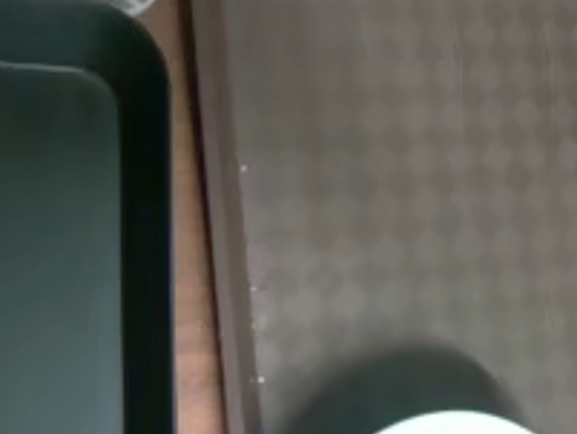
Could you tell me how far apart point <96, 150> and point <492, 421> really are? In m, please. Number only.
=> 0.162
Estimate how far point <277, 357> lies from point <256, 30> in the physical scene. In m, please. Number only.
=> 0.121
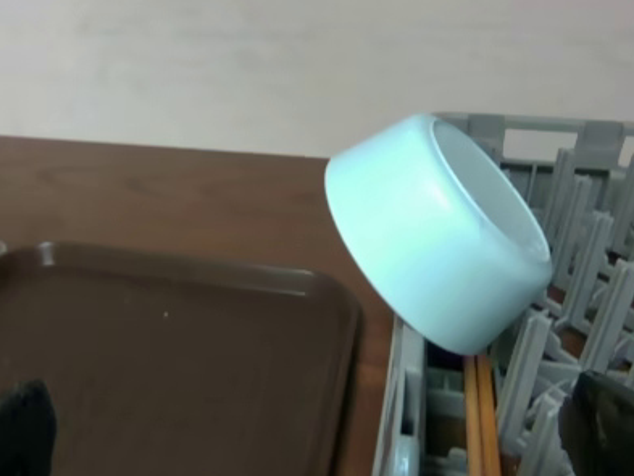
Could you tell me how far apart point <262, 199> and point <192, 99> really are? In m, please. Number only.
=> 0.178
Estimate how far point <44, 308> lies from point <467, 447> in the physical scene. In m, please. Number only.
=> 0.302
